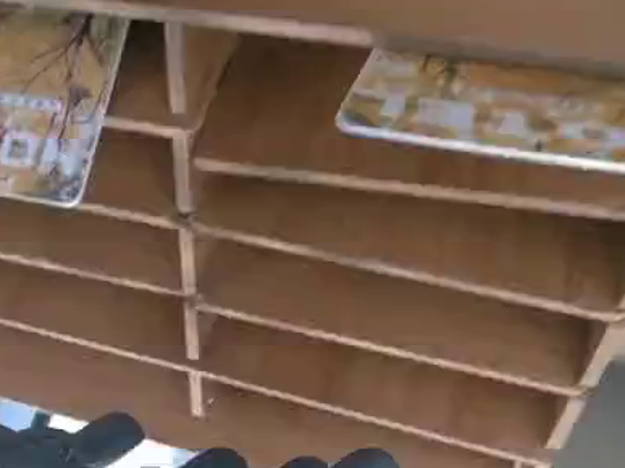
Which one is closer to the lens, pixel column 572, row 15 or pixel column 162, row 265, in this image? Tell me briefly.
Pixel column 572, row 15 is nearer the lens.
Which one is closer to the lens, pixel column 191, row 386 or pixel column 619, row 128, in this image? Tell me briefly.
Pixel column 619, row 128 is nearer the lens.
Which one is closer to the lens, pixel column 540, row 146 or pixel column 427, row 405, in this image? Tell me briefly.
Pixel column 540, row 146 is nearer the lens.
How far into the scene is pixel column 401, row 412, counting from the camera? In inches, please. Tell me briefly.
I'd estimate 7.7 inches.
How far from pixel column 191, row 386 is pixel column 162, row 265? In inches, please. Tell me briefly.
I get 1.6 inches.
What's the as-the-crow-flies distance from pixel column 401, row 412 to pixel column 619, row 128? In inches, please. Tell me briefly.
Roughly 4.2 inches in a straight line.
